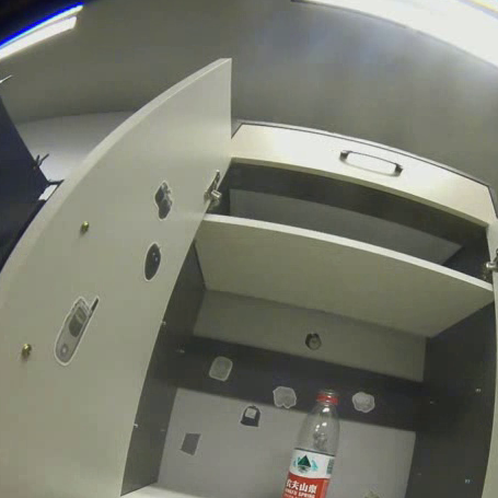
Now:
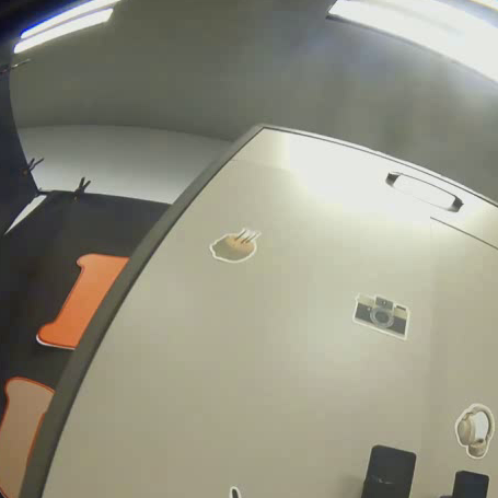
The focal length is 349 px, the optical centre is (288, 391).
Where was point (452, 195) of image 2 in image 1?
[394, 163]
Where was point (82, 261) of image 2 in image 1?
hidden
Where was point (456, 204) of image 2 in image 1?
[398, 170]
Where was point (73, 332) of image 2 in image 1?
hidden
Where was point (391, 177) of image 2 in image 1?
[343, 155]
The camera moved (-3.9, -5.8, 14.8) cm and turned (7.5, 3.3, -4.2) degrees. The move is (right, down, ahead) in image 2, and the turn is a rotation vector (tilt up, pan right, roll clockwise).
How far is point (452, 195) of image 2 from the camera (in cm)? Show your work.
Same point in image 1: (394, 163)
Lens distortion: too large to triangulate
Depth ≈ 37.0 cm
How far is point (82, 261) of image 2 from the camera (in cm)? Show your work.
Same point in image 1: hidden, so can't triangulate
Depth ≈ 68.9 cm
